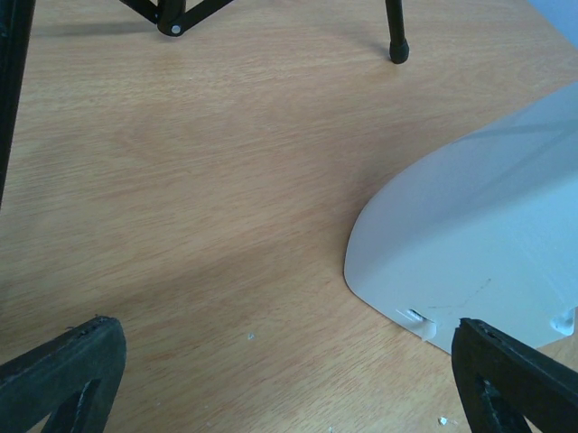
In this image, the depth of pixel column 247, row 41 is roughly 301 mm.
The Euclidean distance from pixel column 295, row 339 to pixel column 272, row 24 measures 277 mm.
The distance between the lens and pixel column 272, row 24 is 324 mm.
